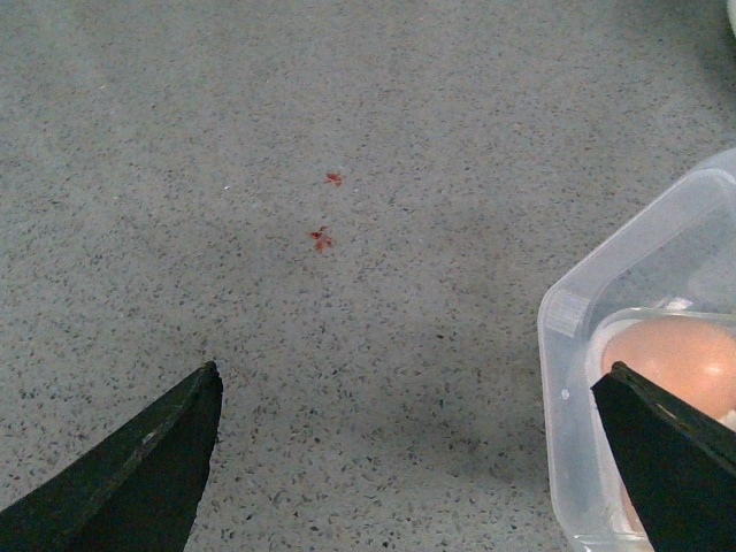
Distance between end-effector fingertips and the egg @ (685, 353)?
11.6 centimetres
